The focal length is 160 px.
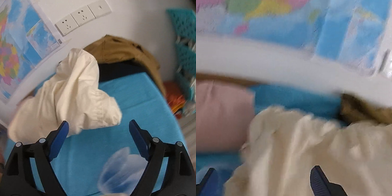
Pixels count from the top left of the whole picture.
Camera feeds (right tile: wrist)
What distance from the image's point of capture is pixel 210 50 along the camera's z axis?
0.371 m

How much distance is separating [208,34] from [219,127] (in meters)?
0.256

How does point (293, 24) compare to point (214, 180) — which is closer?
point (214, 180)

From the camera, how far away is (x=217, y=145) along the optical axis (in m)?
0.224

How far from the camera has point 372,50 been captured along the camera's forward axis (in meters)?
0.454

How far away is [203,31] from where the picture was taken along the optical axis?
0.340 m

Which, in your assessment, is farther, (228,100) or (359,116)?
(359,116)

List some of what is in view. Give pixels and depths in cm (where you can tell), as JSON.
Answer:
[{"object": "cream garment", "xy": [331, 177]}, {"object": "brown garment", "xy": [366, 112], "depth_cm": 44.6}]

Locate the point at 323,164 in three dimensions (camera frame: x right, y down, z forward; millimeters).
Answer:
(47, 97, 229)

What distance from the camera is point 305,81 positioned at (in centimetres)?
48.0

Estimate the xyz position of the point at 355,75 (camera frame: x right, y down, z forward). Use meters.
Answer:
(0.199, -0.075, 0.498)

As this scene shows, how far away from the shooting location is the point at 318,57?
1.470ft

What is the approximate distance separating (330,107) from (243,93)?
28.2 centimetres

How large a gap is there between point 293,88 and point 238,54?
0.585 ft

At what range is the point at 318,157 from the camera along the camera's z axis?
23.5 cm

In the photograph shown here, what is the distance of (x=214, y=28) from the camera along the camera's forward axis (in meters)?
0.346

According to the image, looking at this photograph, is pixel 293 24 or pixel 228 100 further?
pixel 293 24

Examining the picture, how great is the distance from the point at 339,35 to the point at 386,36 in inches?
6.89
